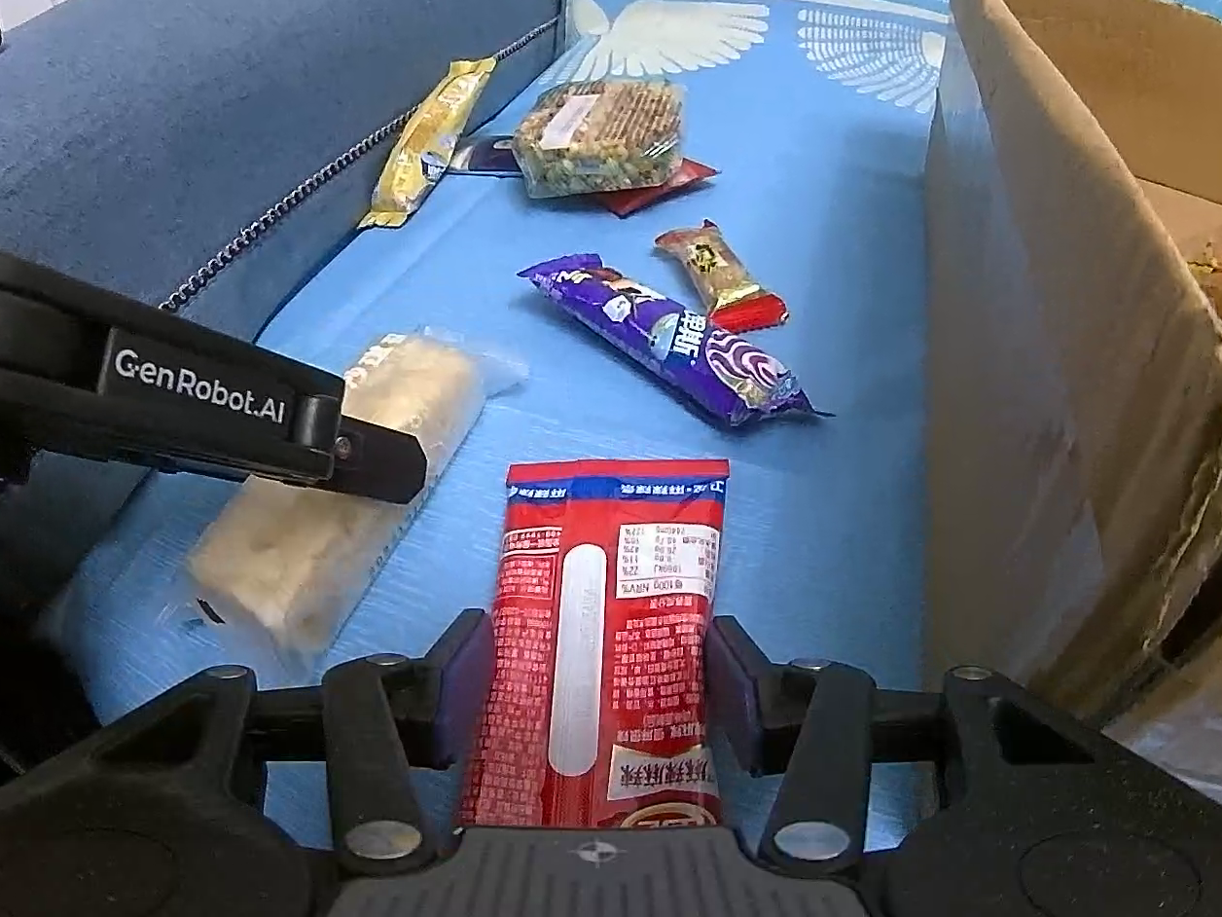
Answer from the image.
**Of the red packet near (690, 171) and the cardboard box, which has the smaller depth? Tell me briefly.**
The cardboard box is nearer the lens.

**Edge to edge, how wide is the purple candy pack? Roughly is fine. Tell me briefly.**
Best guess: 1 in.

